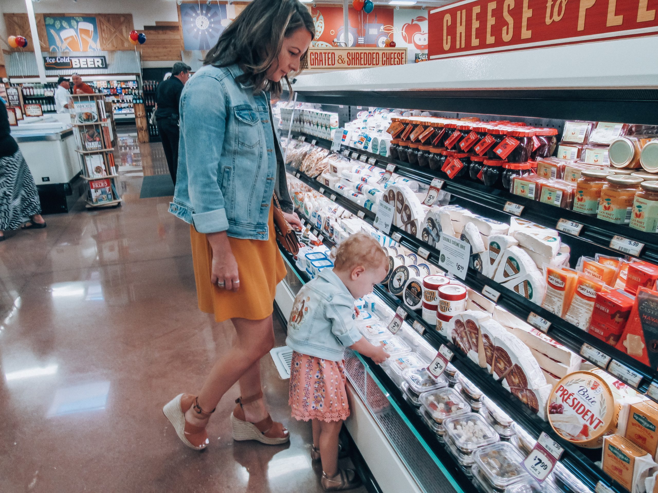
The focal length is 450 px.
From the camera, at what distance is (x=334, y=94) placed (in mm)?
3053

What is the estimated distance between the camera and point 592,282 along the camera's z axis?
114 centimetres

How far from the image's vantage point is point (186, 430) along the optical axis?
6.84ft

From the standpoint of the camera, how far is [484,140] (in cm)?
162

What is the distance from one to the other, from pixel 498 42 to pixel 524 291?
77 centimetres

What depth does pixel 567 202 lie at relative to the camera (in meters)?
1.29

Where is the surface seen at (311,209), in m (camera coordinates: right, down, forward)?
(-0.13, -0.28, 3.44)

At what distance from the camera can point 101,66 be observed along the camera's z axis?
17.0m

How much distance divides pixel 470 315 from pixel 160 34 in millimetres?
18588

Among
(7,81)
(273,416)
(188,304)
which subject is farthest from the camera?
(7,81)

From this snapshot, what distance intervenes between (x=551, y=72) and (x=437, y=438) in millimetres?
1244

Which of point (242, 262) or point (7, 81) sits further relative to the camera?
point (7, 81)

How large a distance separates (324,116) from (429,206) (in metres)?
1.43

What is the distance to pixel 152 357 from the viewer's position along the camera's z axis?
2943mm

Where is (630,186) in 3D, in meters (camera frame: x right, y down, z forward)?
(0.75, -0.15, 1.12)

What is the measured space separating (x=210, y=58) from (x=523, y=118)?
1.32 meters

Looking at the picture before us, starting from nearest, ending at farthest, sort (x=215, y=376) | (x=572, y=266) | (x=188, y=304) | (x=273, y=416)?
(x=572, y=266) → (x=215, y=376) → (x=273, y=416) → (x=188, y=304)

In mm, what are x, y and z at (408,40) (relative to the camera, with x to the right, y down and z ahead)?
(2704, -7002, 15258)

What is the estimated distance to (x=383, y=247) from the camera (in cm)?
250

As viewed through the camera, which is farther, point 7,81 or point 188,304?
point 7,81

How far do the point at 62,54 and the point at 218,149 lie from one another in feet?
62.6

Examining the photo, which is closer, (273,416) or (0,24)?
(273,416)

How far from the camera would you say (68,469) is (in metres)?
2.06
